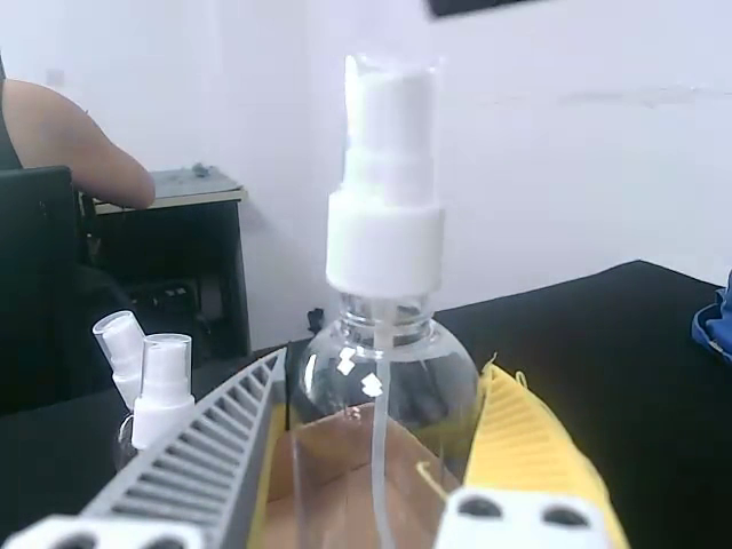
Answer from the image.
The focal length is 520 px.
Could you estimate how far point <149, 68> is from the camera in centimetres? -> 171.1 cm
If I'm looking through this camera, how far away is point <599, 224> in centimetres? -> 87.3 cm
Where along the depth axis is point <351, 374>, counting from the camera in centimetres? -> 10.8 cm
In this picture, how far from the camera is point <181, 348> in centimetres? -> 19.7 cm
